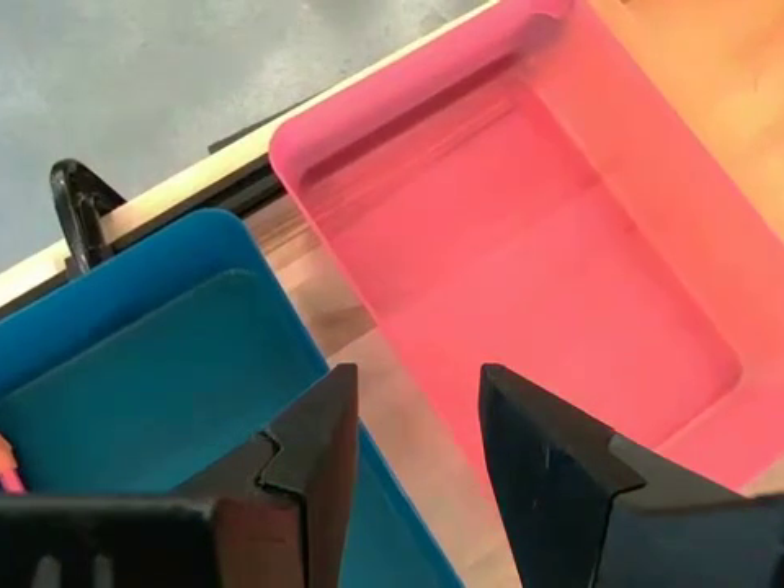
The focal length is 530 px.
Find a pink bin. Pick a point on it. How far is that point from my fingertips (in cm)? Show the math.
Where the fingertips would meet: pixel (428, 391), depth ~ 11.0 cm
Pink bin: pixel (556, 247), depth ~ 31.4 cm
Forward = object depth - fingertip depth = 31.4 - 11.0 = 20.4 cm
Right of the fingertips ~ 9.5 cm
Down from the fingertips ~ -5.0 cm
Distance = sqrt(forward**2 + right**2 + down**2) = sqrt(20.4**2 + 9.5**2 + (-5.0)**2) = 23.1 cm
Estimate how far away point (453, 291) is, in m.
0.31
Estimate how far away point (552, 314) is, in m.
0.31
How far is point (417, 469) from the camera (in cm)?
28.7
